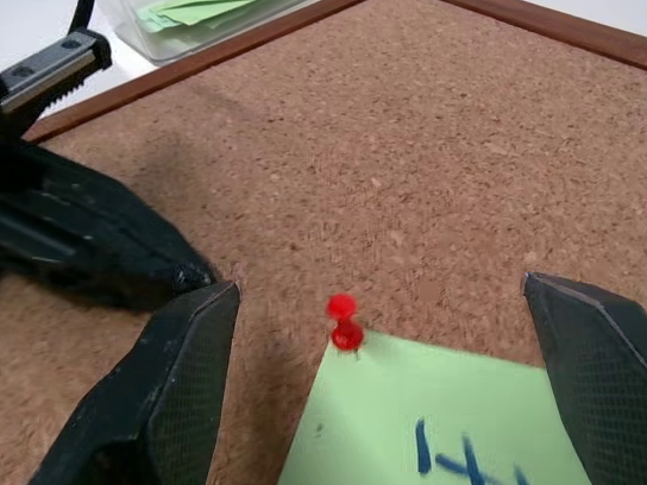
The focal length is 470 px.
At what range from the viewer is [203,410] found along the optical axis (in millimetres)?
80

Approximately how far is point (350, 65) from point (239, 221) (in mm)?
102

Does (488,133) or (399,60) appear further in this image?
(399,60)

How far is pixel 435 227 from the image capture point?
13.5cm

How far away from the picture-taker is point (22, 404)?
12.0 centimetres

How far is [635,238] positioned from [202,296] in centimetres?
11.0

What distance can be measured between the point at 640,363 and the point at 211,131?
0.559 feet

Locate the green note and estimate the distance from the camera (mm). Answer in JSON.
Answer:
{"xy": [439, 464], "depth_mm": 92}

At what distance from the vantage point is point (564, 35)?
0.642ft

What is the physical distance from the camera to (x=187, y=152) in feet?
0.610

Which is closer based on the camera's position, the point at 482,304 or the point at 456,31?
the point at 482,304

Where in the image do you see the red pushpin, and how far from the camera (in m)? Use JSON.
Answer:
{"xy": [344, 321], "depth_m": 0.106}

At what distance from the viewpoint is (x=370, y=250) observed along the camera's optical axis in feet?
0.439

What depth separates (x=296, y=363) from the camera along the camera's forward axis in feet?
0.372

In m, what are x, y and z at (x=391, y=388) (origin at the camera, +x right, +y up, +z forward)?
(0.015, -0.033, 0.104)

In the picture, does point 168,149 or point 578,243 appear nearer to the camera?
point 578,243

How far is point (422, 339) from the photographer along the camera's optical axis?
112 millimetres

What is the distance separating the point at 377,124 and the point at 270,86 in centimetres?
6.2

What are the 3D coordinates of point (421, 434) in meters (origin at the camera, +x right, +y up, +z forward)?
(0.020, -0.040, 0.096)
